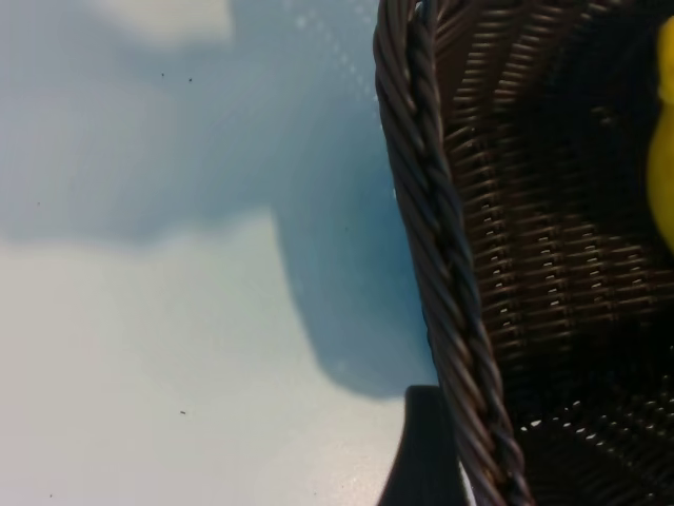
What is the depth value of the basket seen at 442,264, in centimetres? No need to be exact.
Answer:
About 11 centimetres.
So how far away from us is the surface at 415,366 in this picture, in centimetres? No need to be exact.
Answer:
About 16 centimetres from the camera.
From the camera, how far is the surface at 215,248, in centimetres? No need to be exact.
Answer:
It's about 15 centimetres away.
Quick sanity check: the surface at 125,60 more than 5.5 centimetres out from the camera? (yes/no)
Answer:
yes
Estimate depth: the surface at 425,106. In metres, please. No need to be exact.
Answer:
The depth is 0.11 metres.
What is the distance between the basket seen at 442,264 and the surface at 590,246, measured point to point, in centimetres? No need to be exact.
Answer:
Straight line: 7 centimetres.
